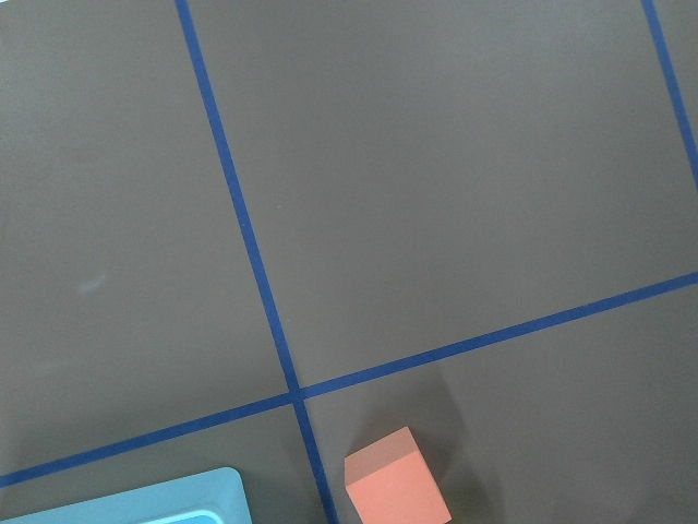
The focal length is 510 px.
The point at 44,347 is 0.0 cm above the table.
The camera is 44.6 cm above the table.
